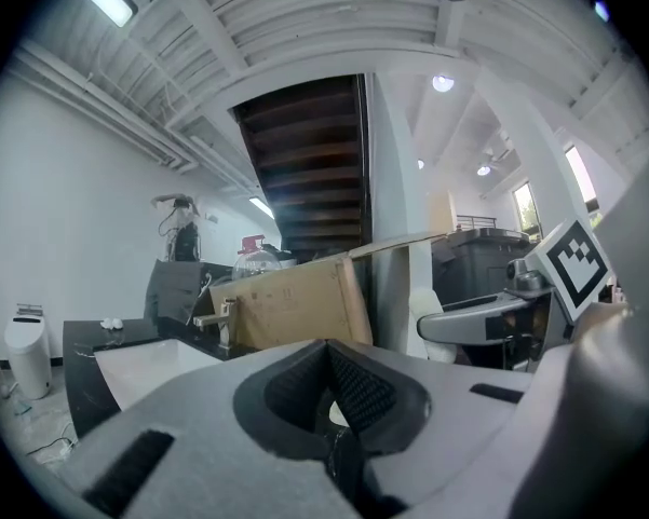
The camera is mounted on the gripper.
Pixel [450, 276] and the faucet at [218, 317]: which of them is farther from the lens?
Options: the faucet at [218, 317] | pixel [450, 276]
pixel [450, 276]

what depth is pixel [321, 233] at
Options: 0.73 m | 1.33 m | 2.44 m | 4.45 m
2.44 m

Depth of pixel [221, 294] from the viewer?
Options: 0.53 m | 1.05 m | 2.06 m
0.53 m

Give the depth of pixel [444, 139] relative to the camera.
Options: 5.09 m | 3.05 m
3.05 m

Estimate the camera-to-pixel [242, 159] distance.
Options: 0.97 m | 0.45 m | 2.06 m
2.06 m

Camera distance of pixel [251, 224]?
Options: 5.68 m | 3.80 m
3.80 m

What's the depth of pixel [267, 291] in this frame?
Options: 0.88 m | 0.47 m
0.47 m

